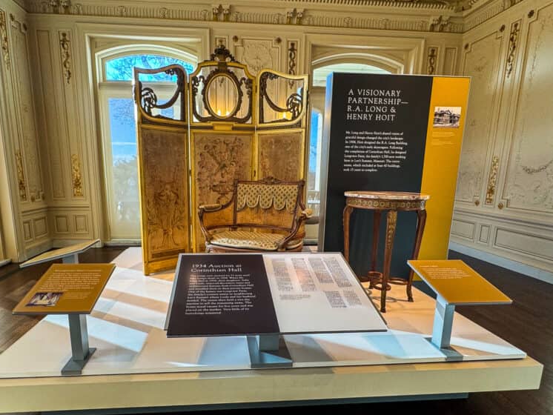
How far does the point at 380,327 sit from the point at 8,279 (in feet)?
14.0

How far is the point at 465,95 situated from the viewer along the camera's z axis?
9.29 ft

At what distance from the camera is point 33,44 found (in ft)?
13.3

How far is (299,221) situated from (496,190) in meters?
3.70

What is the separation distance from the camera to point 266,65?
4.89 meters

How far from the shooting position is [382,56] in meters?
5.42

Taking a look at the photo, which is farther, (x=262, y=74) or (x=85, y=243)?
(x=262, y=74)

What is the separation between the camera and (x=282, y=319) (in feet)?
4.66

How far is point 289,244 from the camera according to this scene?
2985 mm

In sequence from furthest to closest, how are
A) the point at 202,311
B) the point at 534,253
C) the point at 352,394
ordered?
the point at 534,253, the point at 352,394, the point at 202,311

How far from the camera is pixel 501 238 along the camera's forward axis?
15.3 ft

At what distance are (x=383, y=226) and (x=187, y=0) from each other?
465cm

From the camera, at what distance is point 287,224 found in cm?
339

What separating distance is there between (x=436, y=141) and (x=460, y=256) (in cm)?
304

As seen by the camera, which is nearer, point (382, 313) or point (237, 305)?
point (237, 305)

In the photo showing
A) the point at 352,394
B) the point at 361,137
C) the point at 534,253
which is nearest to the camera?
the point at 352,394

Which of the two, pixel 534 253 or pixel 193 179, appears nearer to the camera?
pixel 193 179

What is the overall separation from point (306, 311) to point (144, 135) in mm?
2473

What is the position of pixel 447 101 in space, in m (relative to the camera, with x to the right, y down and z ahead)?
(1.59, -1.01, 2.82)

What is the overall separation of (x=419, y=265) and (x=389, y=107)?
1552 millimetres

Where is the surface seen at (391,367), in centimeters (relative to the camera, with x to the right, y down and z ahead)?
(65, 94, 174)

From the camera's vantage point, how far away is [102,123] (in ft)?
15.3

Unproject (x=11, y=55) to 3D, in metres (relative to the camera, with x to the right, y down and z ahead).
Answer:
(-3.90, -2.23, 3.66)
